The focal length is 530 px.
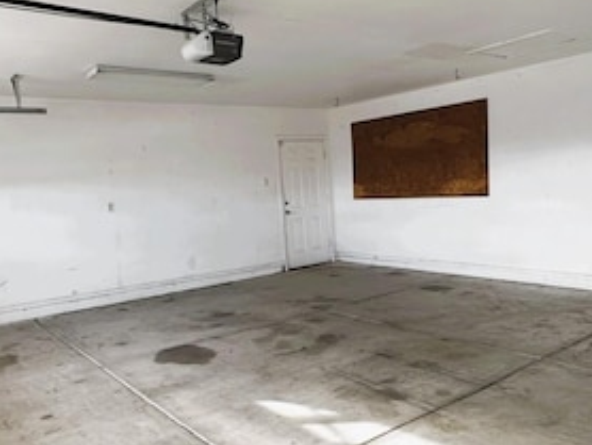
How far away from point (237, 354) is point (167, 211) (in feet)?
11.2

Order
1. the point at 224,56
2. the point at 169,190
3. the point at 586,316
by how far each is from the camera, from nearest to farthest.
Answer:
the point at 224,56
the point at 586,316
the point at 169,190

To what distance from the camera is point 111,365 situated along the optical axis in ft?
14.5

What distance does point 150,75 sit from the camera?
537cm

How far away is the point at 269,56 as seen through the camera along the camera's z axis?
16.7 ft

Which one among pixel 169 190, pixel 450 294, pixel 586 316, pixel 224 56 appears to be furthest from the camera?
pixel 169 190

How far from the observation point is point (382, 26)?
435 centimetres

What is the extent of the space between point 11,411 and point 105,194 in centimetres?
375

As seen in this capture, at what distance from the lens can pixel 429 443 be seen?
2772mm

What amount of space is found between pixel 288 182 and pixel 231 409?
5.60m

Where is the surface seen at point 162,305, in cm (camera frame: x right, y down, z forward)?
(-169, 107, 663)

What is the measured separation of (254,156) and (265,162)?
214 millimetres

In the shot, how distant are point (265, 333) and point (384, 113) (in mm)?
4413

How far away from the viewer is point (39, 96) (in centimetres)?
633

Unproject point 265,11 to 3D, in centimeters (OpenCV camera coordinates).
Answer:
(-22, -147, 379)

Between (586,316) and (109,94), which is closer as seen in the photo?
(586,316)

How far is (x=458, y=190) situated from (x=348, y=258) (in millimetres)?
2530

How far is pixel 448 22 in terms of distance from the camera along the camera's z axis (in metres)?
4.37

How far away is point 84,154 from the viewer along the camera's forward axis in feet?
22.0

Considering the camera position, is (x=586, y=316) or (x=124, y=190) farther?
(x=124, y=190)

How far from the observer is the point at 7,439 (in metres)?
3.12

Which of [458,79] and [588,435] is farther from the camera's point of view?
[458,79]

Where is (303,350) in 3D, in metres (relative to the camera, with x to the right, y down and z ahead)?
(0.06, 1.10, 4.48)
